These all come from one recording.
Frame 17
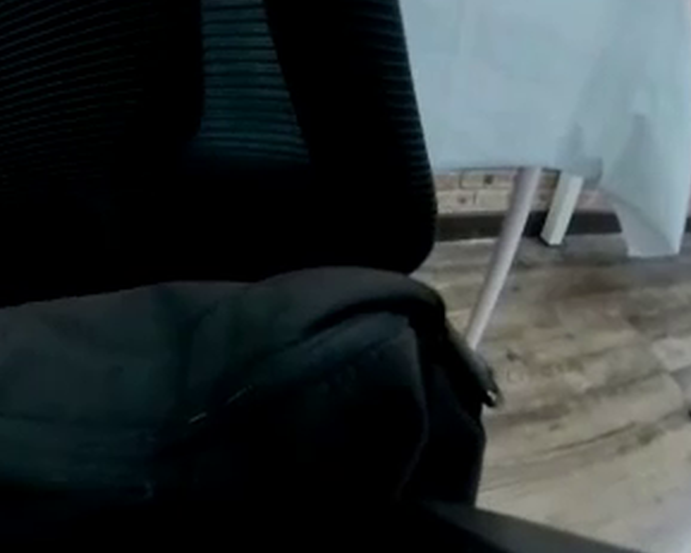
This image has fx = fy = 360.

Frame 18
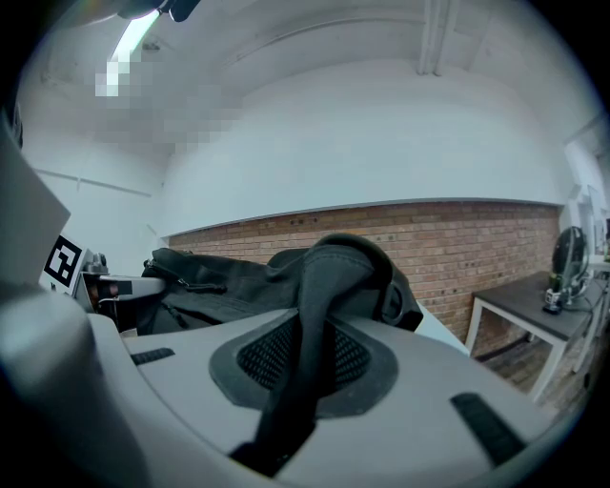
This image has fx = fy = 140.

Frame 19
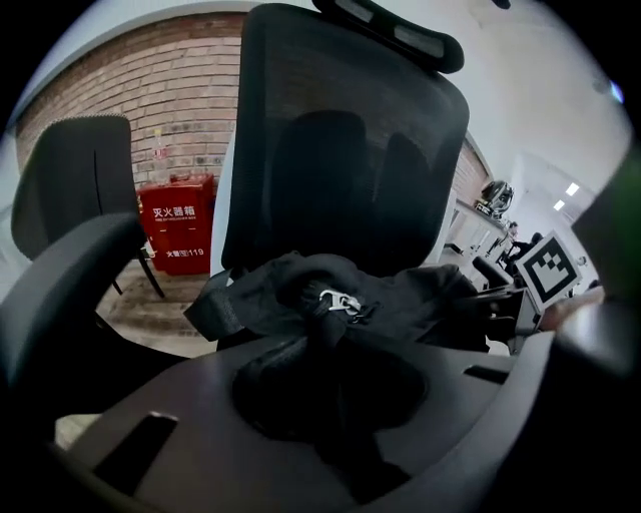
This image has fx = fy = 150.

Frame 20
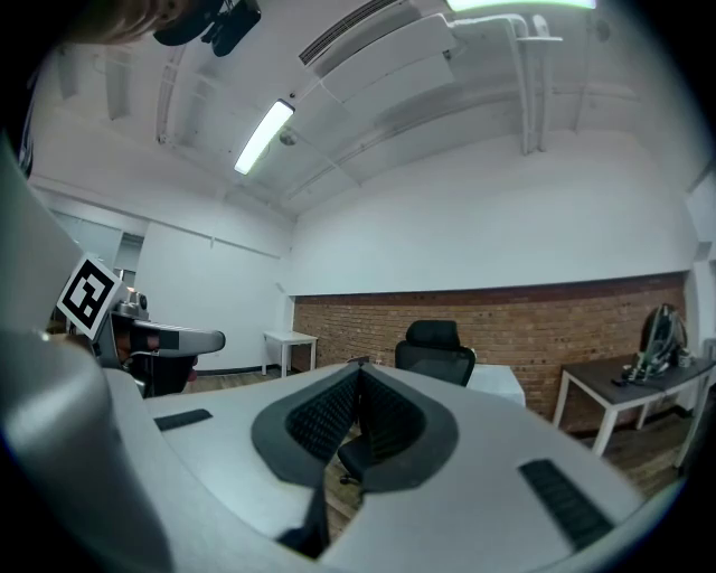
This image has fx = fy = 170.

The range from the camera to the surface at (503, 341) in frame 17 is 82.5 cm.
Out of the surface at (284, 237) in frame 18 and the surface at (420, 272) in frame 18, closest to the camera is the surface at (420, 272) in frame 18.
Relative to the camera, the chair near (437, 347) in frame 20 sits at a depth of 92.6 cm.
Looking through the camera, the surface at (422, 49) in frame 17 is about 27.2 cm away.
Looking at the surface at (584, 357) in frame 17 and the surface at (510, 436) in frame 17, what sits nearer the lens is the surface at (510, 436) in frame 17.
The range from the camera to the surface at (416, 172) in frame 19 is 24.1 cm.
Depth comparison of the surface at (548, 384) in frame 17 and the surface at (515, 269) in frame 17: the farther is the surface at (515, 269) in frame 17.
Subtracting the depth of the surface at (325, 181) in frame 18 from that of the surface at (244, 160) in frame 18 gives 22.1 cm.
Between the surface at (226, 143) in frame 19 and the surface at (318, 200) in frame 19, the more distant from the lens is the surface at (226, 143) in frame 19.
